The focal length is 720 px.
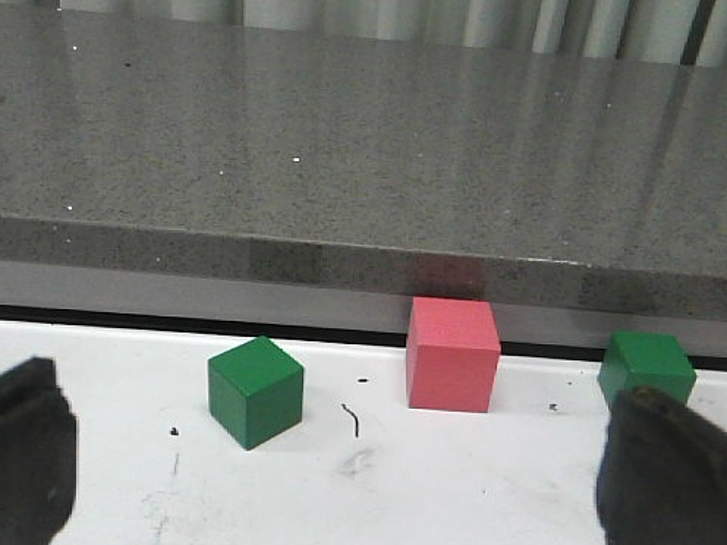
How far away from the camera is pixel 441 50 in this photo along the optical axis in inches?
41.40

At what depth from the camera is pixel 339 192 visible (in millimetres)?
619

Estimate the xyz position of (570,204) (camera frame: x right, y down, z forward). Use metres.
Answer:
(0.184, -0.061, 0.640)

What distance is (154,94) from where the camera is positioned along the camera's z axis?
0.78 m

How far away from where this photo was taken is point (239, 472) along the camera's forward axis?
46.8 cm

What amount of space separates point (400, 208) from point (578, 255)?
5.79 inches

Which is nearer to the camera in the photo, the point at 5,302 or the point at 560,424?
the point at 560,424

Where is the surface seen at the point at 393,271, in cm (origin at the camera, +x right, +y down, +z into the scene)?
(2.3, -0.1, 55.6)

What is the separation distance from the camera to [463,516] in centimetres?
45.4

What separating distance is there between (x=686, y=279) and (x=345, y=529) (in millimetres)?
321

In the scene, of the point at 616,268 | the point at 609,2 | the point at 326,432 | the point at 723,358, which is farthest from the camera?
the point at 609,2

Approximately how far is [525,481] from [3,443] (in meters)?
0.45

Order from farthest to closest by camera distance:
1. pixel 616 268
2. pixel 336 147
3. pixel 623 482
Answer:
pixel 336 147, pixel 616 268, pixel 623 482

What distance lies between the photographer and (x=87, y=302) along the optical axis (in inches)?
22.84

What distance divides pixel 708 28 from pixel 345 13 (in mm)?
546

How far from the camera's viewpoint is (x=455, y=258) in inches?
21.57

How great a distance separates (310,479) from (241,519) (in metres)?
0.05

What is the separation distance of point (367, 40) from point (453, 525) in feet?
2.61

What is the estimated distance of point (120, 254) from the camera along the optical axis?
551 mm

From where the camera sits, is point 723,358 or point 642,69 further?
point 642,69

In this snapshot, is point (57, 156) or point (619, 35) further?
point (619, 35)

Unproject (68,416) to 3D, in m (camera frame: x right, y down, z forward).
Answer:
(-0.038, 0.019, 0.093)

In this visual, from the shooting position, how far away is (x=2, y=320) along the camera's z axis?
0.58 meters
